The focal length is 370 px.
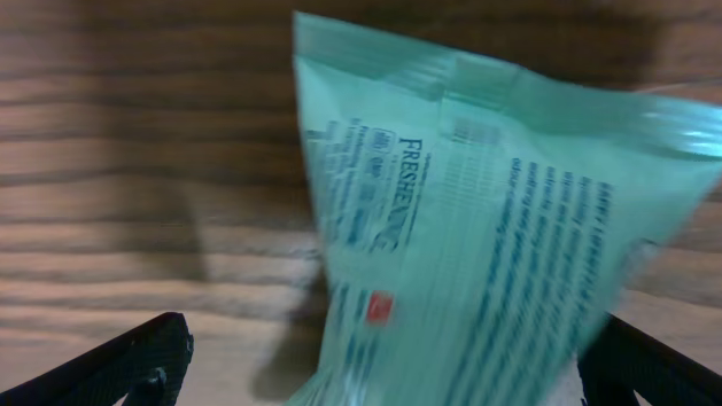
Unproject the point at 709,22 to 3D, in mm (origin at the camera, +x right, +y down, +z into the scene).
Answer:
(81, -42, 85)

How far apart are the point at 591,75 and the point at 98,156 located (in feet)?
0.431

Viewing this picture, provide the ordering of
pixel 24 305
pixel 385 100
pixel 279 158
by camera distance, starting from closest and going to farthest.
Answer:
1. pixel 385 100
2. pixel 279 158
3. pixel 24 305

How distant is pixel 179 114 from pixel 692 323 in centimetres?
16.2

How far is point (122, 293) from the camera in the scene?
11.8 centimetres

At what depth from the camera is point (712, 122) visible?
0.241 feet

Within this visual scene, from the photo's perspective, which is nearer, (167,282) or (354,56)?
(354,56)

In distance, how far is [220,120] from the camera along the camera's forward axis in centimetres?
9.8

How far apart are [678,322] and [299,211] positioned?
12.0 cm

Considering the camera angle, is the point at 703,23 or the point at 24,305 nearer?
the point at 703,23

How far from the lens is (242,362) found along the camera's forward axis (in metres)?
0.125

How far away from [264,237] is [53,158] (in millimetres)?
63

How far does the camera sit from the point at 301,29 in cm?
8.6

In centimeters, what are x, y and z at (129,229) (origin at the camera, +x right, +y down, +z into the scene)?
(-6.9, 0.8, 11.0)

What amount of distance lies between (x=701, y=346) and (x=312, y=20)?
15.0 centimetres

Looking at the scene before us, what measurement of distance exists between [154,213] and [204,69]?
0.146 feet

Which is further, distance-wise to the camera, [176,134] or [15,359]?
[15,359]

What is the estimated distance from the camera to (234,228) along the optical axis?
10.9cm

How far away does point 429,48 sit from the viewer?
0.086 metres

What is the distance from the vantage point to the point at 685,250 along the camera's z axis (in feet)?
0.341

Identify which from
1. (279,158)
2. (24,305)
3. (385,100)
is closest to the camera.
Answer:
(385,100)

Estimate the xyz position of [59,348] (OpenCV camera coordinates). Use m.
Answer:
(-0.103, 0.050, 0.127)

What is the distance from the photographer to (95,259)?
0.376 ft
